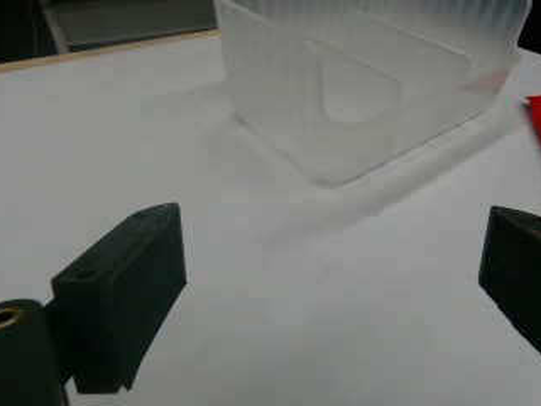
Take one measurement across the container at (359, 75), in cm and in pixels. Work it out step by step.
Real size ≈ 22.5 cm
Edges: (230, 92), (497, 92)
Size in the image = 497 − 230 = 267 px
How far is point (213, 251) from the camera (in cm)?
20.1
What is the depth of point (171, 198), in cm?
22.9
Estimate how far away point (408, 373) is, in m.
0.16
